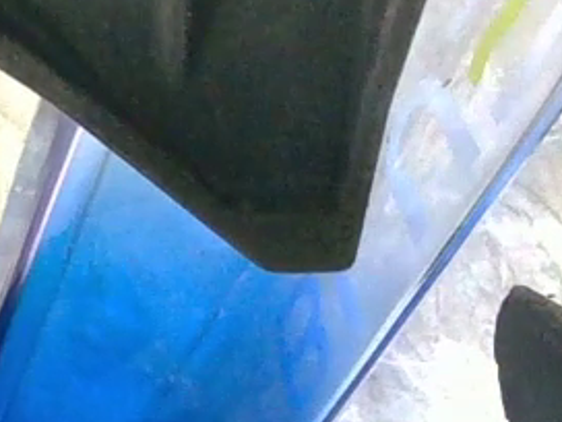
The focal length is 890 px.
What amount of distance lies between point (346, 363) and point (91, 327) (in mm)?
41

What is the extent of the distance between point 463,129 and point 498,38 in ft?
0.045

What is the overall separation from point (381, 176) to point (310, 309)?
0.082 ft

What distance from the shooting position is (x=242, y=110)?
0.307 feet

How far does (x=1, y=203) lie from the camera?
1.316 feet

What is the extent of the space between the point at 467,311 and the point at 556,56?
0.711 feet

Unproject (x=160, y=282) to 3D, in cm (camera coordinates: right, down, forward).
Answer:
(-1.7, 1.0, 12.6)

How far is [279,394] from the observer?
0.145m

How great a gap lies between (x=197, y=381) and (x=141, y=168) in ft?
0.180

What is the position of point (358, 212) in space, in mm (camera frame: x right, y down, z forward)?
(9, 0, 105)

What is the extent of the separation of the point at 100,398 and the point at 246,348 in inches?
0.95

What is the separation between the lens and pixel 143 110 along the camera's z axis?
9.2 centimetres

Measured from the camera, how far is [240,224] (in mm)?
103

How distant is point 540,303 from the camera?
13.2 centimetres

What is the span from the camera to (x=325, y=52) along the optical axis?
0.090 metres

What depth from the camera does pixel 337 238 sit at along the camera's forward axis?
107mm

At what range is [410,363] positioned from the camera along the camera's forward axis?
0.323 m

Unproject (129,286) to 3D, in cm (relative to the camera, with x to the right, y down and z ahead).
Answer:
(-2.1, 1.1, 12.6)
